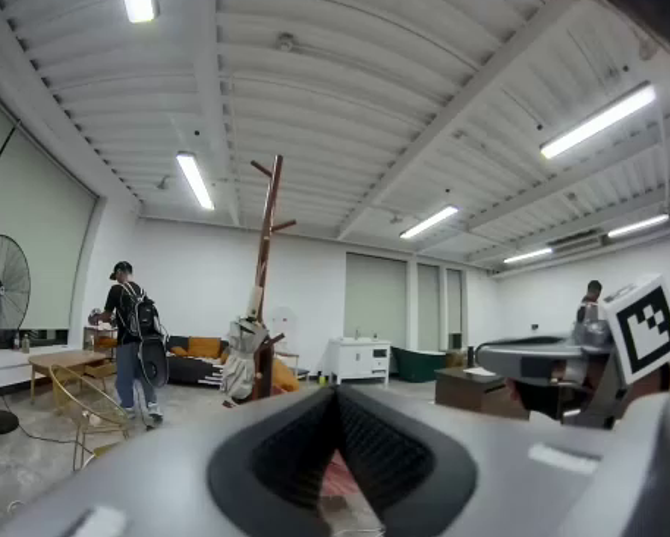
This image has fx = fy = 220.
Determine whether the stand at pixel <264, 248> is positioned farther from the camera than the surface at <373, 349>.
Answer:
no
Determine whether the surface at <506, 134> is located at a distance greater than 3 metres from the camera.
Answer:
no
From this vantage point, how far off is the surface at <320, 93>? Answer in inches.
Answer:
60.1 inches
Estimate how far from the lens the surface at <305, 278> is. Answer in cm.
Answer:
391.6 centimetres
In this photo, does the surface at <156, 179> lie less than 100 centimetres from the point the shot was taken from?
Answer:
no
